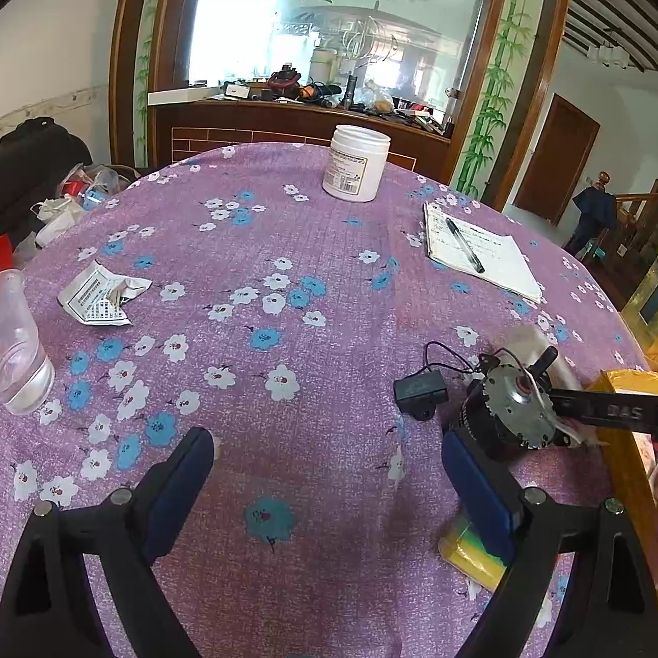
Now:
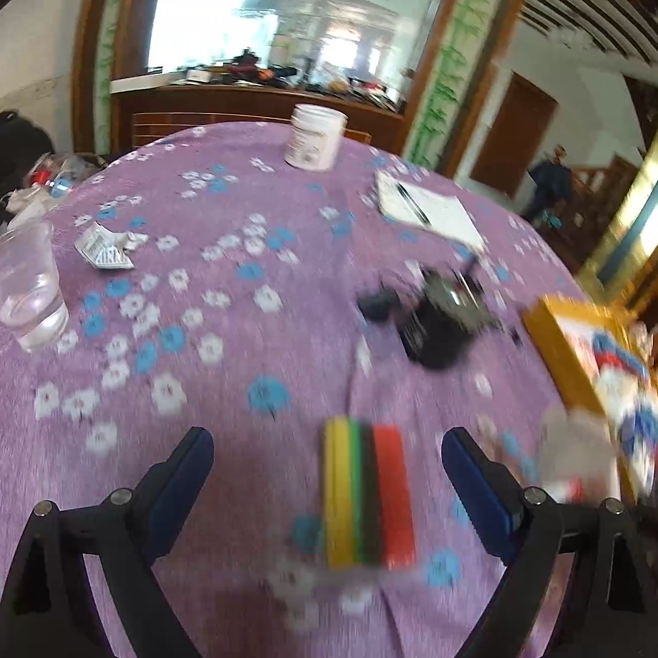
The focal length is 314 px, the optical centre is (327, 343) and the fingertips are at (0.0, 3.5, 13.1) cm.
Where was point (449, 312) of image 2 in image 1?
[509, 422]
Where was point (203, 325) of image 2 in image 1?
[199, 415]
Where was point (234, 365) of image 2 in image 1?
[231, 474]
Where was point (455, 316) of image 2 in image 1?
[515, 427]
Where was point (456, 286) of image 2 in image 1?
[520, 382]
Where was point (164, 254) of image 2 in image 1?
[166, 307]
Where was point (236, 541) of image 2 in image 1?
out of view
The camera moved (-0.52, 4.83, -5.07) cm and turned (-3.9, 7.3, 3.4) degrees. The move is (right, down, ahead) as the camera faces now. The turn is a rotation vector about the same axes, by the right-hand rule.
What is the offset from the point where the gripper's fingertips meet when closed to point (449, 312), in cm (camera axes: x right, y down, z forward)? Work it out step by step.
In image 1: (509, 422)
Lens distortion: too large to triangulate
Depth: about 20.3 cm
Right of the camera: about 8.3 cm
Down from the camera: about -2.1 cm
From the fingertips = (right, down, depth) - fingertips = (8.3, -2.1, 20.3) - (0.0, 3.5, 13.1) = (8.3, -5.6, 7.2) cm
Would closing now pinch that exact spot? no
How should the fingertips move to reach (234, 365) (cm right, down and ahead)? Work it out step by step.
In image 1: (231, 474)
Lens distortion: too large to triangulate
Depth: about 19.8 cm
Right of the camera: about -6.1 cm
Down from the camera: about 1.5 cm
From the fingertips = (right, down, depth) - fingertips = (-6.1, 1.5, 19.8) - (0.0, 3.5, 13.1) = (-6.1, -2.0, 6.7) cm
Would closing now pinch that exact spot? no
